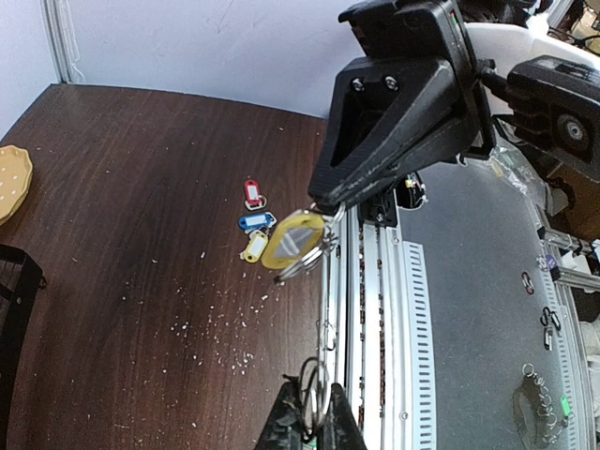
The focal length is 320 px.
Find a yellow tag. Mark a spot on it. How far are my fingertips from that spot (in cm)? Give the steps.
Where the fingertips would meet: pixel (311, 395), depth ≈ 9.3 cm
Yellow tag: pixel (298, 233), depth ≈ 13.4 cm
Ahead = object depth − fingertip depth = 13.4 − 9.3 = 4.1 cm
Right of the fingertips ≈ -0.5 cm
Down from the fingertips ≈ -5.3 cm
Distance = √(ahead² + right² + down²) = √(4.1² + (-0.5)² + (-5.3)²) = 6.7 cm
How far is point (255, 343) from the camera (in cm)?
37.2
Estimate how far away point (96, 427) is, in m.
0.26
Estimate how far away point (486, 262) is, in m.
0.54
